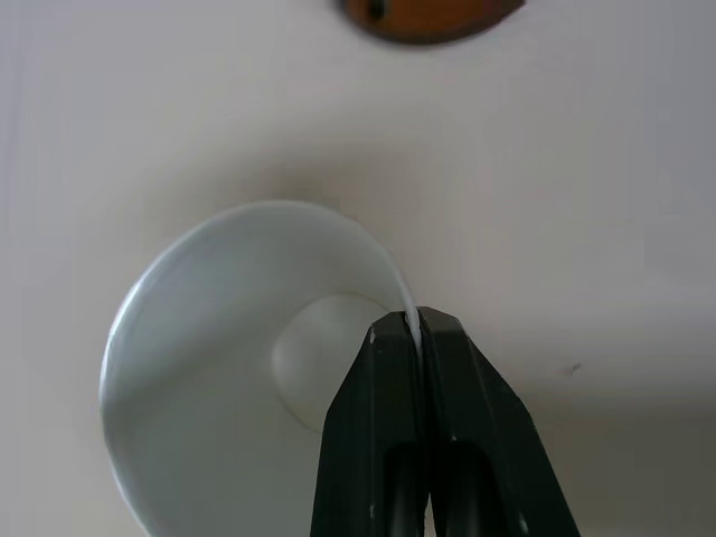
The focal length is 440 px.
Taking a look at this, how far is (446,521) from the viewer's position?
6.3 cm

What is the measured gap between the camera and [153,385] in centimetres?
10.0

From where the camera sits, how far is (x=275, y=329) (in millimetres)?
142

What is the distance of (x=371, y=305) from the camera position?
5.54 inches

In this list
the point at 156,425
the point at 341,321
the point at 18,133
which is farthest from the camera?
the point at 18,133

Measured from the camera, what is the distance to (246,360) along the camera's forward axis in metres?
0.134

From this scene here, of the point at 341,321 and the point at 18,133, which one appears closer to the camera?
the point at 341,321

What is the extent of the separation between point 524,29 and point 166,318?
17.2 centimetres

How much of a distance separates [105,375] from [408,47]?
0.552ft

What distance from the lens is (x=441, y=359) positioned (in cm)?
7.1

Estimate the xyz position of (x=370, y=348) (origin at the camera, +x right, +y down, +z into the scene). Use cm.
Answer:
(0.2, 1.3, 7.6)

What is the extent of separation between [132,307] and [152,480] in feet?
0.120

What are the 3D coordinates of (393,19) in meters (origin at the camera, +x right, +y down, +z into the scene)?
(0.015, -0.106, 0.184)

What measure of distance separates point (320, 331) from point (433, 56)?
125 mm

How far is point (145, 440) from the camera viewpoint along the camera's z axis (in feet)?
0.309

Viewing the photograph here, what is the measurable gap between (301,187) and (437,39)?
0.277 feet

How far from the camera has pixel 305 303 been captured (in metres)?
0.144

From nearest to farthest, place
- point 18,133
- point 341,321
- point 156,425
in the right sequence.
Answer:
point 156,425 < point 341,321 < point 18,133

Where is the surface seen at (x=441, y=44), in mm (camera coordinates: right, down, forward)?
(35, -95, 183)

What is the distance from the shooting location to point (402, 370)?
71mm

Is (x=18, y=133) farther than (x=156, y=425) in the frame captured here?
Yes
